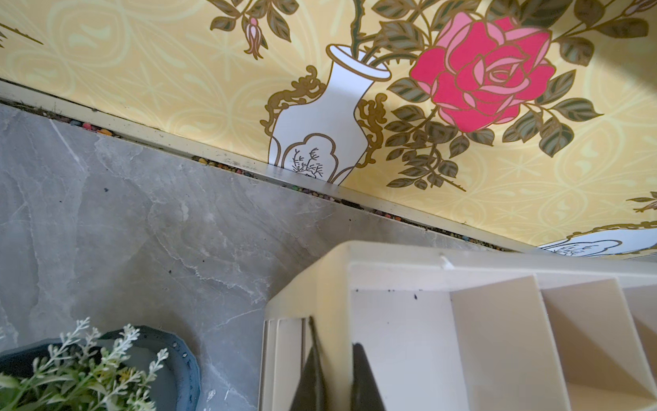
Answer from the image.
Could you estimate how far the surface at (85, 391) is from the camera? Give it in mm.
158
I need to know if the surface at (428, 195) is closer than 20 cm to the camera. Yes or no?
No
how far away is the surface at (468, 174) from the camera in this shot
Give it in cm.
36.8
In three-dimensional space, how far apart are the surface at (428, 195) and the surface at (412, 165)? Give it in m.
0.082
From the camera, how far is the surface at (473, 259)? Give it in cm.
10.8
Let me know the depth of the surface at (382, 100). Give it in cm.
28.4
